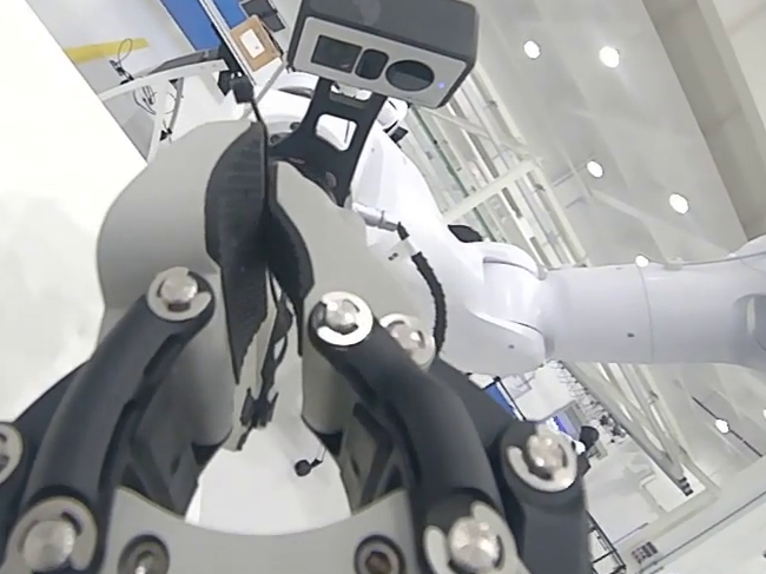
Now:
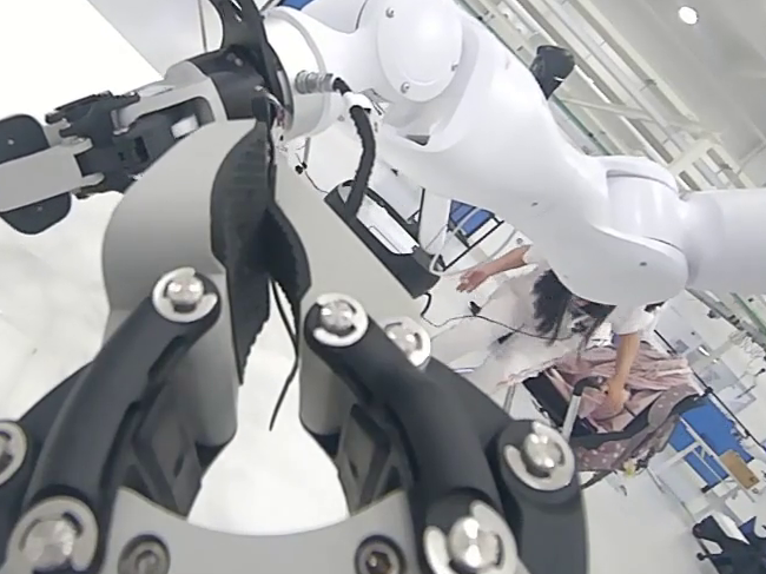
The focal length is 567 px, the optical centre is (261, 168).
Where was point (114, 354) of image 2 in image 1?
on the gripper
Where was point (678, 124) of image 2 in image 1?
[508, 144]
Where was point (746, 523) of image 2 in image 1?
hidden
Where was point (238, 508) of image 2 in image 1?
hidden
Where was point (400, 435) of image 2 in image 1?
on the gripper
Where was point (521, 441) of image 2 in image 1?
on the gripper
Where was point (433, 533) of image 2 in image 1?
on the gripper
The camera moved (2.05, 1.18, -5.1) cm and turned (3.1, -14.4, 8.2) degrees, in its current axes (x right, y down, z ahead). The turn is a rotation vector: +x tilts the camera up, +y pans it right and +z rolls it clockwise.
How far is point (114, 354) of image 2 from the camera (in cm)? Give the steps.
Same point in image 1: it moves with the camera, so can't triangulate
Depth ≈ 7.5 cm
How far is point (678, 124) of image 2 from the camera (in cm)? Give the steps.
Same point in image 1: (508, 144)
Lens distortion: too large to triangulate
Depth ≈ 506.6 cm
